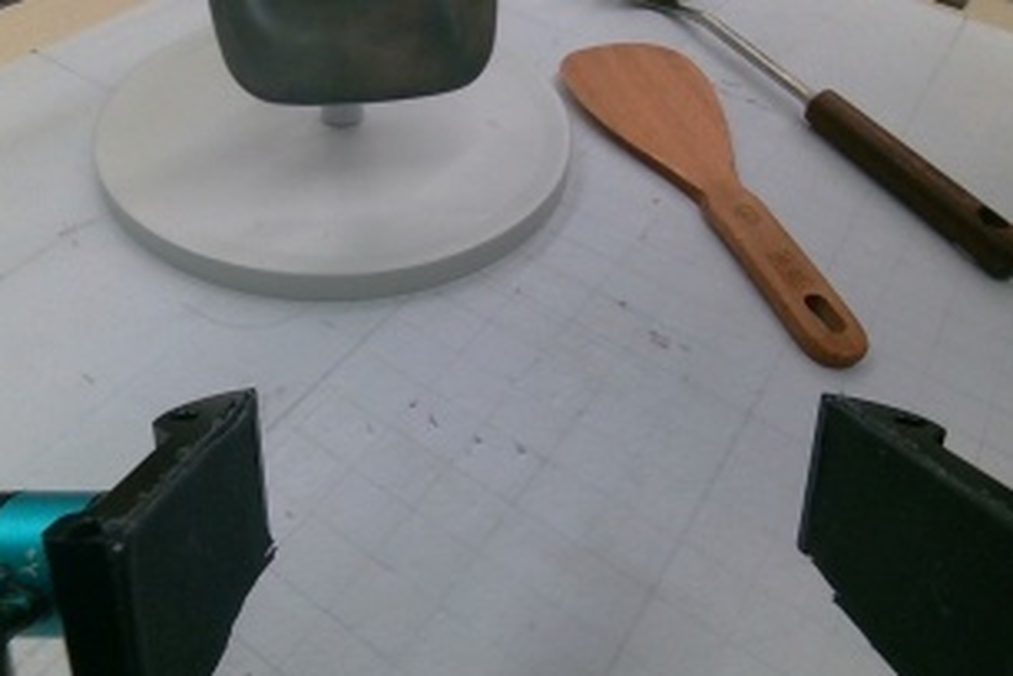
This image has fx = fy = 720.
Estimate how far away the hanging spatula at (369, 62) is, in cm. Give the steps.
Actual span ≈ 8.8 cm
Endpoints: (226, 62), (488, 62)
Apparent span = 488 - 226 = 262 px
Depth = focal length * actual span / apparent span = 720 * 8.8 / 262 = 24.2 cm
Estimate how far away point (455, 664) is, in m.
0.190
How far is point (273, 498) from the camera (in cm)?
21.7
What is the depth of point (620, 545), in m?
0.215
